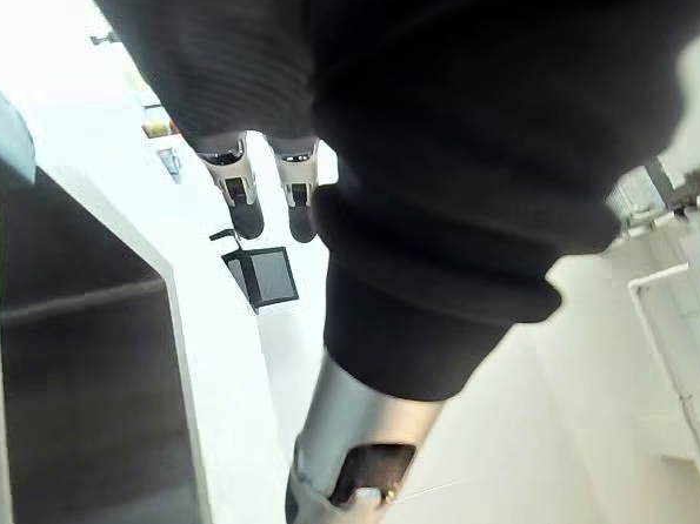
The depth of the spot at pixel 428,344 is 0.064 metres.
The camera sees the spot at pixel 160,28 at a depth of 0.064 metres.
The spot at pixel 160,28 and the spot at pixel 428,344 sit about 0.073 metres from each other.
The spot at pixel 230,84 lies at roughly 0.079 metres from the camera.
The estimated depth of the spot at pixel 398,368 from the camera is 0.065 metres.
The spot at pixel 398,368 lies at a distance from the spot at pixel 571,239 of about 0.037 metres.
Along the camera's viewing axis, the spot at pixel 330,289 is 0.073 metres out.
